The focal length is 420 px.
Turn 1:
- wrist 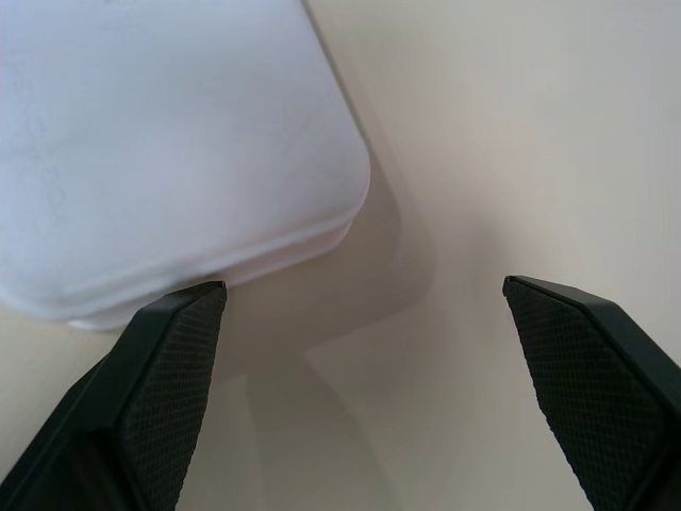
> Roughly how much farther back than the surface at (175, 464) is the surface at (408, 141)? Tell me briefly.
I'd say 6.7 centimetres.
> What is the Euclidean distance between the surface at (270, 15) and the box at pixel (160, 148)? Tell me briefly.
Approximately 4.4 centimetres.
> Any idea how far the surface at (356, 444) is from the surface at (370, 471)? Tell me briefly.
The distance is about 0.7 centimetres.
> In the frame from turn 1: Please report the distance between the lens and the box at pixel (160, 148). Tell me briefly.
Around 8.8 centimetres.
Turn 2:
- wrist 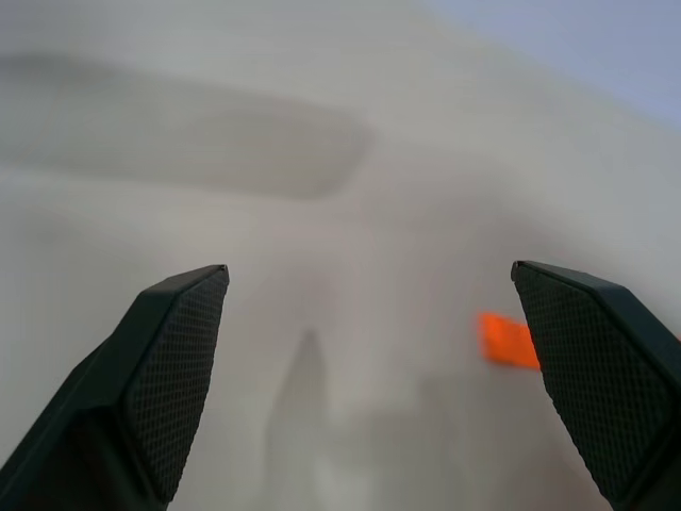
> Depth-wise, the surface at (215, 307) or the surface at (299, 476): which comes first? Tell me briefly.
It's the surface at (215, 307).
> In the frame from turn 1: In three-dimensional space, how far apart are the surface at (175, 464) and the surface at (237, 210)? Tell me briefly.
Somewhere around 4.8 centimetres.
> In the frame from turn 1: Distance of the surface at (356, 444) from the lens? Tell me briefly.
The camera is 10.5 centimetres from the surface at (356, 444).
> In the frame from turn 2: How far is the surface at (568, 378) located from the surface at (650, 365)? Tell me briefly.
~2.0 centimetres
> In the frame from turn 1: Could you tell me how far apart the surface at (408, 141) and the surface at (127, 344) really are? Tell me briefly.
Just about 10.3 centimetres.
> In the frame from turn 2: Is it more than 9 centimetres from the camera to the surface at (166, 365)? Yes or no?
no
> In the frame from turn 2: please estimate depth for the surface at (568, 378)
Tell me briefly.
About 7.8 centimetres from the camera.
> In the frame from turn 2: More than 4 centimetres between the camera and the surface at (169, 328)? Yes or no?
yes
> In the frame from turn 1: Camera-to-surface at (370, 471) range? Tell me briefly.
Maybe 10.3 centimetres.
